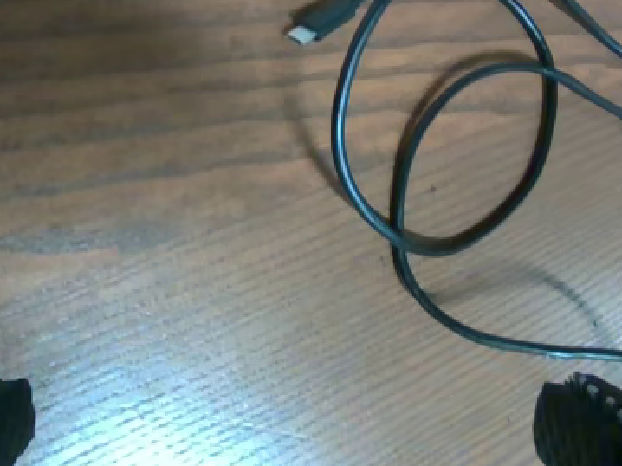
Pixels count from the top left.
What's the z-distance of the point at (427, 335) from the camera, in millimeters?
235mm
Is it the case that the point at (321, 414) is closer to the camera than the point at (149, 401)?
no
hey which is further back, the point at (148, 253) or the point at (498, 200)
the point at (498, 200)
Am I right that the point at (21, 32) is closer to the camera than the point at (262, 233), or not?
yes
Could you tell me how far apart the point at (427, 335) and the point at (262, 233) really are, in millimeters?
85mm
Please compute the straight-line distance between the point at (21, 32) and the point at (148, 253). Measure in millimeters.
77mm
